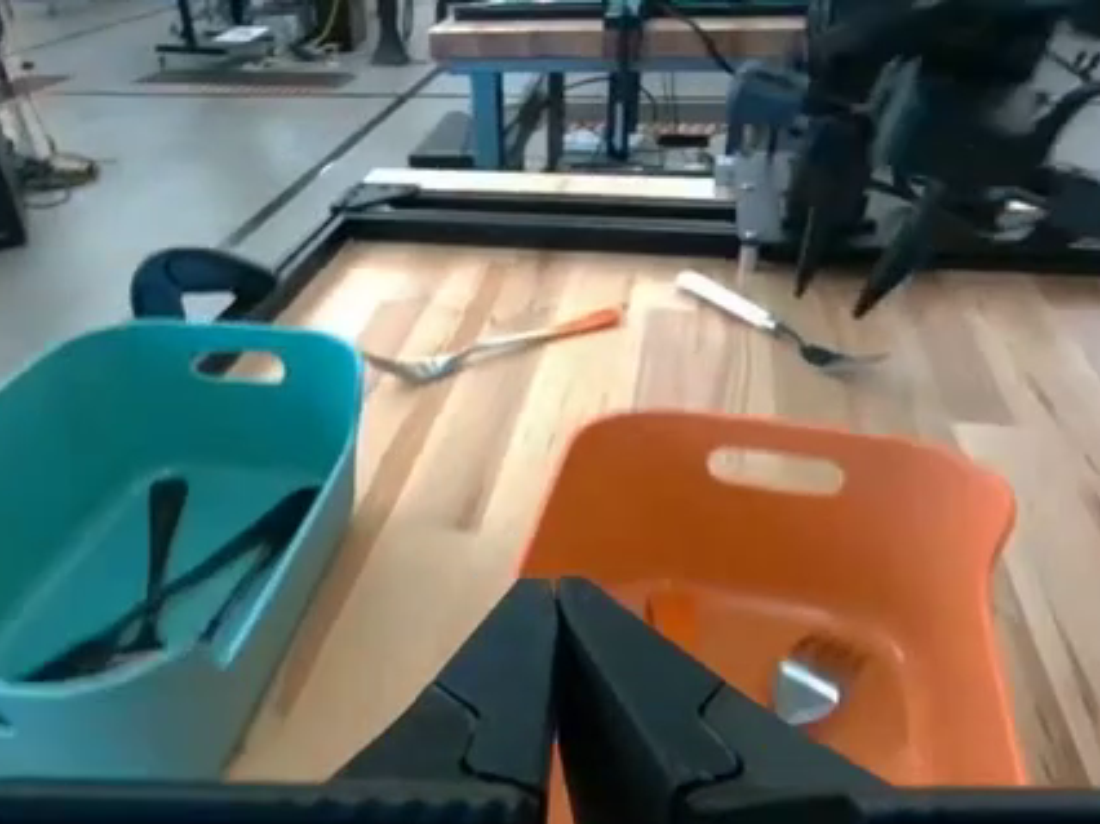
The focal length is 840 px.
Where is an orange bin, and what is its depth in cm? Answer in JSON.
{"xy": [773, 533], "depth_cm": 31.7}
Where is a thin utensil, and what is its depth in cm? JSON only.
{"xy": [422, 370], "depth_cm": 49.9}
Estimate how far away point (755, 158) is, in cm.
70.2
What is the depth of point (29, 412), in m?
0.35
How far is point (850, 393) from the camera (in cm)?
46.5
